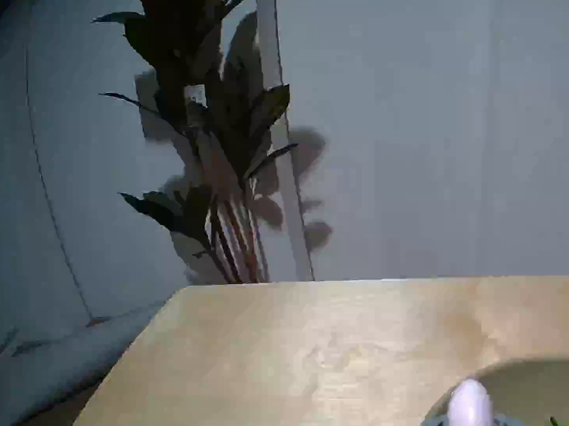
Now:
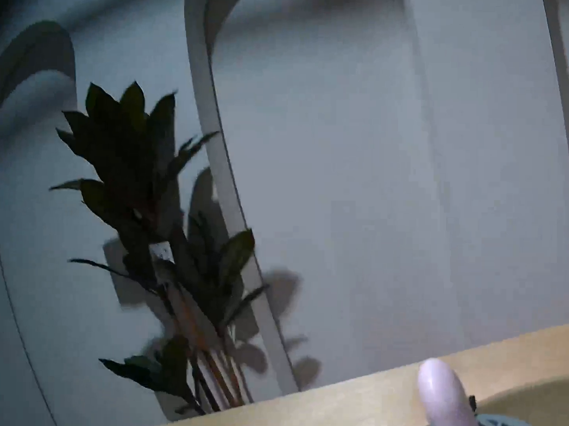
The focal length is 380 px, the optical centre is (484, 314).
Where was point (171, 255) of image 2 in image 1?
[204, 99]
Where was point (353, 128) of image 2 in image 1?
out of view
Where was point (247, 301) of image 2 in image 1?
[272, 157]
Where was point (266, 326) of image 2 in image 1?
[286, 184]
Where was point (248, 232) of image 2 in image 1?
[284, 88]
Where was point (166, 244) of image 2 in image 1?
[201, 88]
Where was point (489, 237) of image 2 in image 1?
[524, 147]
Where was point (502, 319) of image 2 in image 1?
[514, 232]
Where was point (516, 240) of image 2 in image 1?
[550, 157]
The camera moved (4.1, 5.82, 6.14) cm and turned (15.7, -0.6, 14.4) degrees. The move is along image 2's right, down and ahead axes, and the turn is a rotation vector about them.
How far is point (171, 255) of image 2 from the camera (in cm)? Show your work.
Match in image 1: (204, 99)
Lens distortion: too large to triangulate
Depth by eye ≈ 117.0 cm
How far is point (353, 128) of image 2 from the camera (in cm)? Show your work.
Match in image 1: out of view, so can't triangulate
Depth by eye ≈ 153.7 cm
